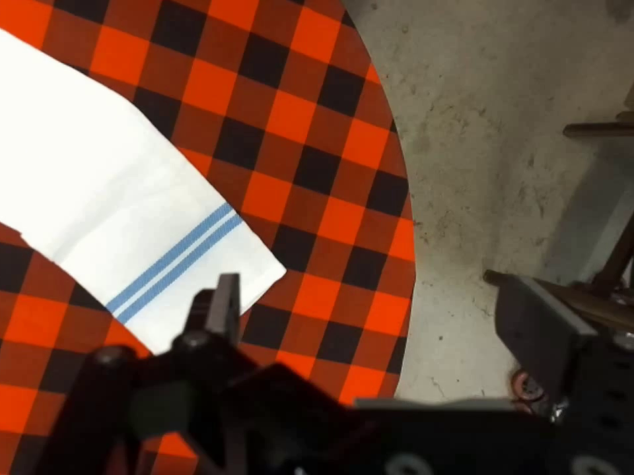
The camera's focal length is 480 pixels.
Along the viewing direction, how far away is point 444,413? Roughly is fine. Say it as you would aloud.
four inches

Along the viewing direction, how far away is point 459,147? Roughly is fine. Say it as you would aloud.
fifty-two inches

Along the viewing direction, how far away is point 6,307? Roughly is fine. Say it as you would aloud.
fifteen inches

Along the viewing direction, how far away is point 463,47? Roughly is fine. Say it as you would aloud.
fifty inches

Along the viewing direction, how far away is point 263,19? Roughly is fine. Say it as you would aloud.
seventeen inches

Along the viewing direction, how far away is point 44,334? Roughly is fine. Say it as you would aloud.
sixteen inches

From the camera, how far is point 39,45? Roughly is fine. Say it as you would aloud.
fifteen inches

